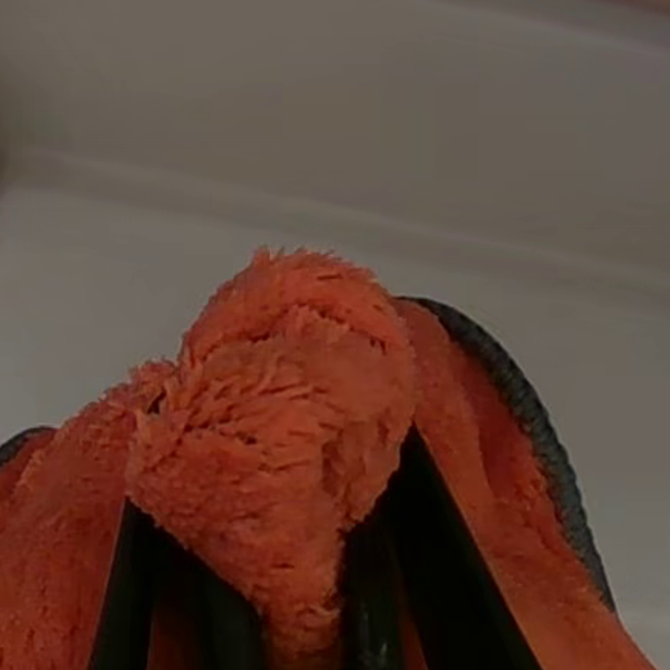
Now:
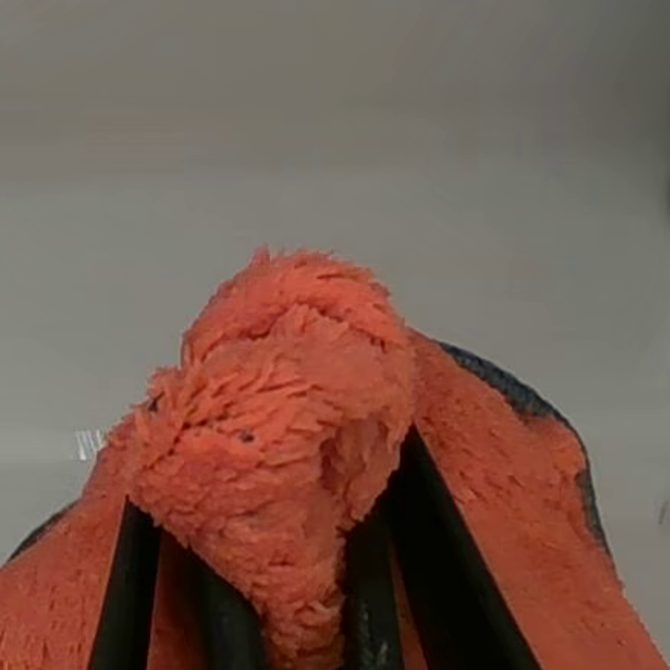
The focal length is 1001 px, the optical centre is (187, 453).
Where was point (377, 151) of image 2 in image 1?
[610, 291]
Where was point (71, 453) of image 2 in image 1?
hidden
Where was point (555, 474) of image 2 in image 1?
moved
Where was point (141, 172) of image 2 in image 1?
[368, 249]
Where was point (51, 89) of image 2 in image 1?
[312, 145]
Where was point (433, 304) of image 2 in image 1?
[661, 470]
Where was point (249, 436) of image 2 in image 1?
moved
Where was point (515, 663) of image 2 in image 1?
on the gripper
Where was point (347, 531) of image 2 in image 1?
on the gripper
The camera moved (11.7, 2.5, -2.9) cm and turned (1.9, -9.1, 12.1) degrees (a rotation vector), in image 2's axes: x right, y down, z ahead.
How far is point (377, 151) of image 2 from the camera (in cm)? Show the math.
In image 1: (610, 291)
Lens distortion: small
Without the rotation = (610, 291) rotated by (-1.9, 9.1, -12.1) degrees = (763, 204)
Shift in x = 763 - 377 = 386 px
Pixels from centre = 763 - 187 = 576 px
Depth = (focal length * move right - pixels from centre * move ahead) / shift = (1001 * 11.7 - 576 * (-2.9)) / 386 = (11711.7 - (-1670.4)) / 386 = 13382.1 / 386 = 34.7 cm
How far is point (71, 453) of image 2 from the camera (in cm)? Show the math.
In image 1: hidden, so can't triangulate
Depth by eye ~ 31.7 cm
